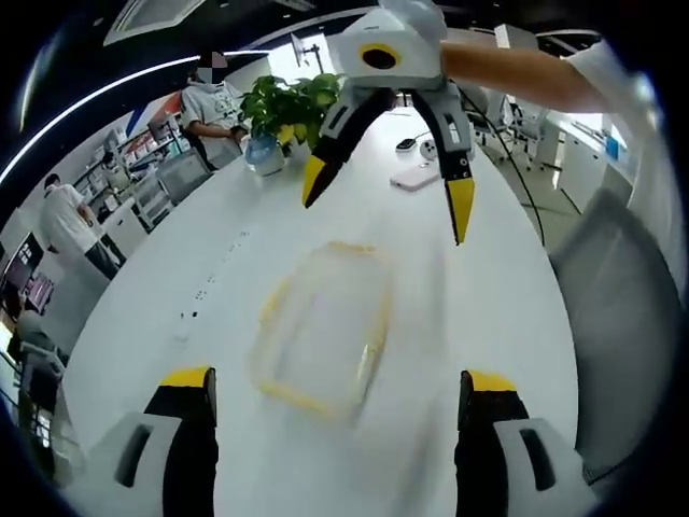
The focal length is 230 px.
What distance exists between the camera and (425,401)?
19.3 cm

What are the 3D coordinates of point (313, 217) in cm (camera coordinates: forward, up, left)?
(45.9, 10.3, 5.6)

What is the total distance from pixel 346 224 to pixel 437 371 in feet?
0.979

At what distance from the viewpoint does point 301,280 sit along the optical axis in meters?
0.342

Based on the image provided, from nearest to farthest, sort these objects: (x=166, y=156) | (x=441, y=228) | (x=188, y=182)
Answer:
(x=441, y=228)
(x=188, y=182)
(x=166, y=156)

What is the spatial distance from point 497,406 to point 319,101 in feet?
2.228

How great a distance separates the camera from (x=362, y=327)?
270 mm

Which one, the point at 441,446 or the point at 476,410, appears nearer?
the point at 476,410

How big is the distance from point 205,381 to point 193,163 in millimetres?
2853

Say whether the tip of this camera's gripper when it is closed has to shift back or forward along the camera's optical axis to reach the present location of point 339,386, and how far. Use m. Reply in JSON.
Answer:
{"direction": "forward", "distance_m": 0.100}

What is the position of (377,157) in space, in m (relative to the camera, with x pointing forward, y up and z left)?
(0.640, 0.336, -0.112)

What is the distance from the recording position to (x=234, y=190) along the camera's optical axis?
694 mm

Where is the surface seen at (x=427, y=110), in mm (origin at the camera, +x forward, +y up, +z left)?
(141, 125, -70)

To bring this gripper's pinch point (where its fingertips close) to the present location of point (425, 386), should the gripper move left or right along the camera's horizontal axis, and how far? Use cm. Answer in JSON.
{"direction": "right", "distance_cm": 9.2}

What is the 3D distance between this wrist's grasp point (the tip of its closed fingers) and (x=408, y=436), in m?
0.143

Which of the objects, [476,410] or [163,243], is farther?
[163,243]

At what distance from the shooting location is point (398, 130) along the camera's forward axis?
85.9 cm

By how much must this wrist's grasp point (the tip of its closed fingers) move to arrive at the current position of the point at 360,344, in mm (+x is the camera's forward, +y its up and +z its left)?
(131, -40, -25)

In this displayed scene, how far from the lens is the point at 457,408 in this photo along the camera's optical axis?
178 mm

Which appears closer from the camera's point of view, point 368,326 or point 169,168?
point 368,326

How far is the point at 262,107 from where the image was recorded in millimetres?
490

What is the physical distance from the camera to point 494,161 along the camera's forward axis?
2.213 metres

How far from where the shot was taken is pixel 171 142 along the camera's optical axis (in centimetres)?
279.9

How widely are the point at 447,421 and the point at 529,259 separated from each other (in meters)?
0.287

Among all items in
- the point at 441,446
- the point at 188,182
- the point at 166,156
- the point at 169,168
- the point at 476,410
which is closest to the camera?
the point at 476,410

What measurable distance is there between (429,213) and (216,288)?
41.5 centimetres

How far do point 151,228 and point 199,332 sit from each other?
2.660 meters
